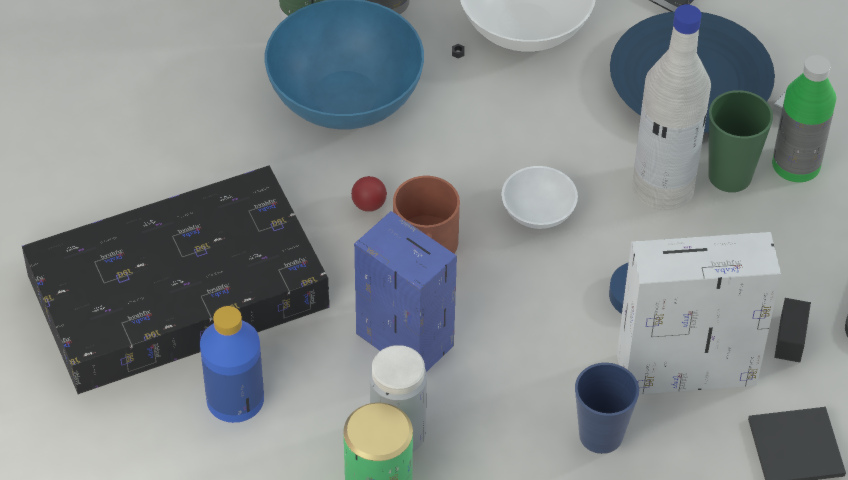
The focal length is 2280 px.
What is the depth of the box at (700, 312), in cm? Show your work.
Real span: about 16.8 cm
Edges: (621, 318), (773, 308)
Span in pixels = sqrt((773 - 621)^2 + (318 - 308)^2) = 152 px
Distance = focal length * real span / span in pixels = 2280 * 16.8 / 152 = 252.0 cm
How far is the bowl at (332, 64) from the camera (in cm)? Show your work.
Real span: about 19.5 cm
Edges: (265, 64), (422, 64)
Span in pixels = 422 - 265 = 157 px
Distance = focal length * real span / span in pixels = 2280 * 19.5 / 157 = 283.2 cm
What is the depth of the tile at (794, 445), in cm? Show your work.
Real span: about 9.1 cm
Edges: (757, 450), (836, 441)
Span in pixels = sqrt((836 - 757)^2 + (450 - 441)^2) = 80 px
Distance = focal length * real span / span in pixels = 2280 * 9.1 / 80 = 259.4 cm
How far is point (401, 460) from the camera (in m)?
2.431
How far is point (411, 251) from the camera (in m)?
2.505
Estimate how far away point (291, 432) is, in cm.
256.1
